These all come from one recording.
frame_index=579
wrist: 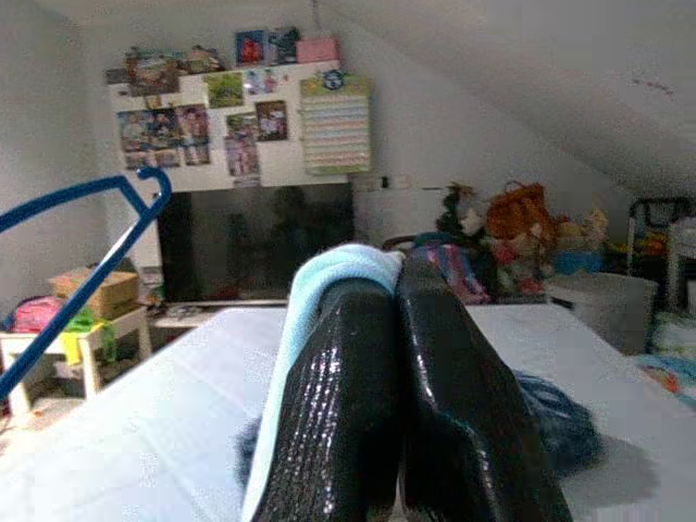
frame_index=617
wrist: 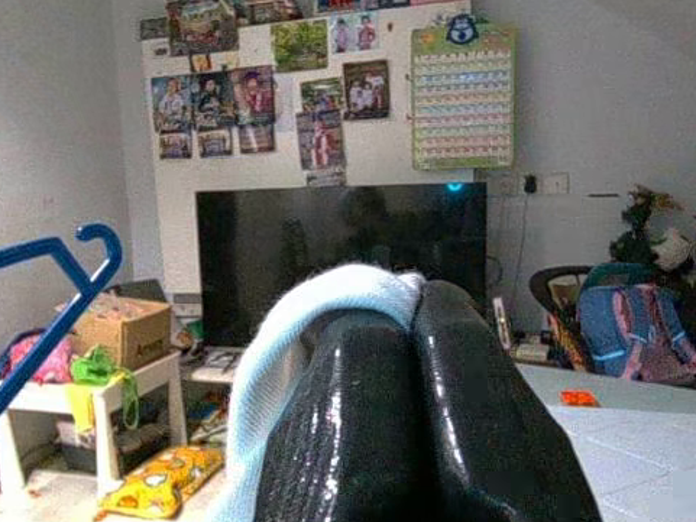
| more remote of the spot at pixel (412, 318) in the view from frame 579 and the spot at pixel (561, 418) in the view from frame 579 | The spot at pixel (561, 418) in the view from frame 579 |
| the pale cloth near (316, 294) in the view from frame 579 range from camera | 9 cm |
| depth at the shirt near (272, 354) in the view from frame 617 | 10 cm |
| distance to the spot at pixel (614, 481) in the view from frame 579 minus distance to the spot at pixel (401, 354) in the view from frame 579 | 32 cm |
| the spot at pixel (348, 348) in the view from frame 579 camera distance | 6 cm |
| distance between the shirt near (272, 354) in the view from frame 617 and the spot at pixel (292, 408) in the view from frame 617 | 3 cm |
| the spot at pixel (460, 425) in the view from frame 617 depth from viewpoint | 6 cm |
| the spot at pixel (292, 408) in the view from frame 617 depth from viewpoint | 7 cm |
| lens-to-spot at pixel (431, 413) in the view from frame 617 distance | 7 cm |
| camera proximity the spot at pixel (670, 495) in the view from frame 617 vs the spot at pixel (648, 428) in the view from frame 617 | The spot at pixel (670, 495) in the view from frame 617 |
